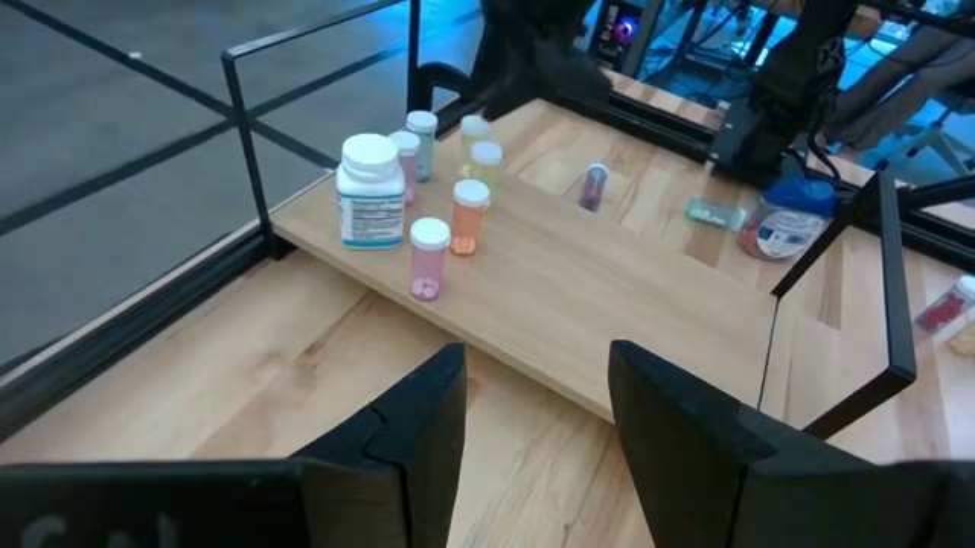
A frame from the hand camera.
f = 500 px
Would a 8 inches advance of the TCP along its approach vector fall short of the vial located at (473, 192)?
1. No 2. Yes

2.

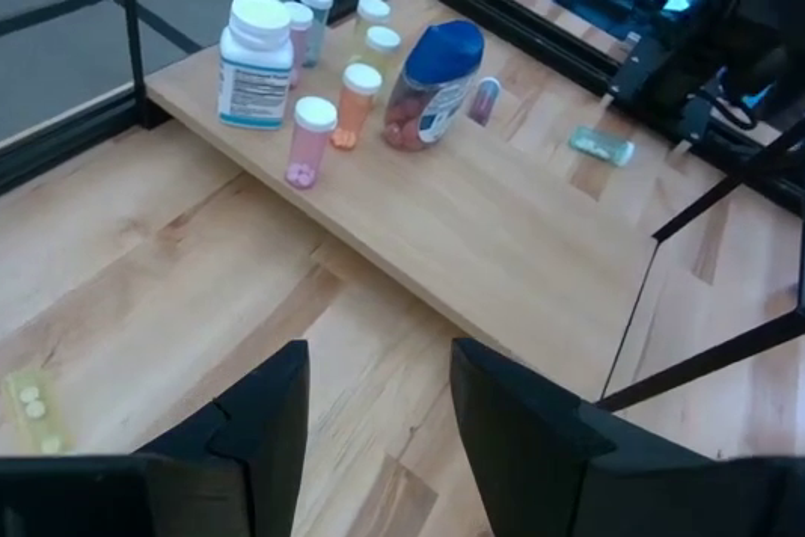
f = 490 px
Would a 26 inches advance of the TCP along its approach vector fall short of the blue-capped bottle located at (431, 85)?
1. No 2. Yes

1.

